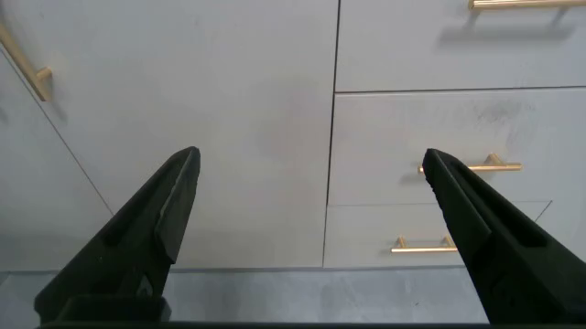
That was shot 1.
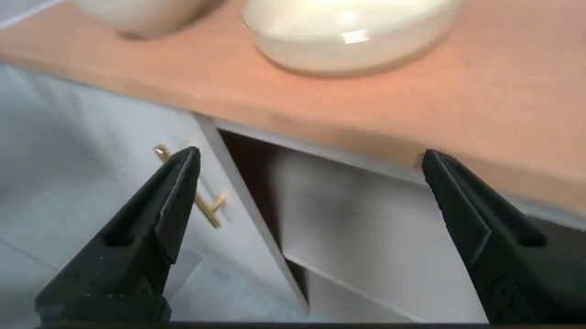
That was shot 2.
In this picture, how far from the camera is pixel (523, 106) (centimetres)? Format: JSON {"value_cm": 18}
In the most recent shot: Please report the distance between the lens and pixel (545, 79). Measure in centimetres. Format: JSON {"value_cm": 18}
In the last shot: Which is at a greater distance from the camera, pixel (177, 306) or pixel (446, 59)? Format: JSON {"value": "pixel (177, 306)"}
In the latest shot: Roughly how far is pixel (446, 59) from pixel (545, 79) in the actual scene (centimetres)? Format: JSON {"value_cm": 6}
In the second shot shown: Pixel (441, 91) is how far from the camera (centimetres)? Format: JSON {"value_cm": 20}
